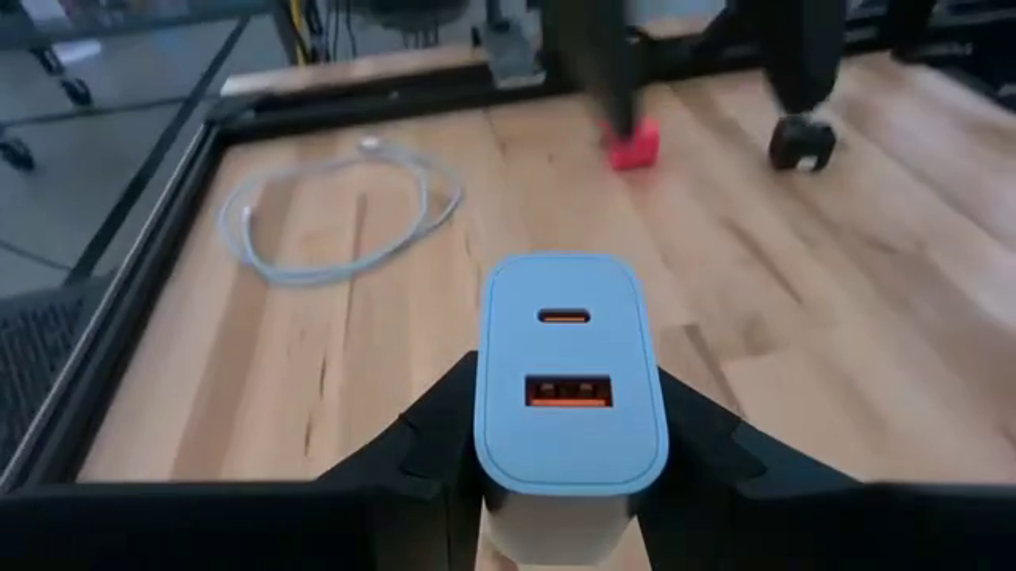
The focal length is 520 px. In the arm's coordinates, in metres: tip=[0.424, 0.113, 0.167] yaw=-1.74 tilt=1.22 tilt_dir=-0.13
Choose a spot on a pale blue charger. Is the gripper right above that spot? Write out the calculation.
Pale blue charger: at (567, 373)
Going straight down, the gripper lands at: (560, 380)
Error right in the picture ≈ 0.001 m
Error up in the picture ≈ -0.019 m
Picture right, in the arm's axes = (cos(yaw), sin(yaw)) = (cos(-1.74), sin(-1.74)) = (-0.168, -0.986)
Picture up, in the arm's axes = (-sin(yaw), cos(yaw)) = (0.986, -0.168)
Move = error right · picture right + error up · picture up = 0.001 · (-0.168, -0.986) + (-0.019) · (0.986, -0.168) = (-0.019, 0.002) m
Goal = tip + move = (0.424, 0.113) + (-0.019, 0.002) = (0.405, 0.115) m
Length of the move = √((-0.019)² + 0.002²) = 0.019 m
Lined up (within 0.02 m)? 0.019 < 0.02, so yes
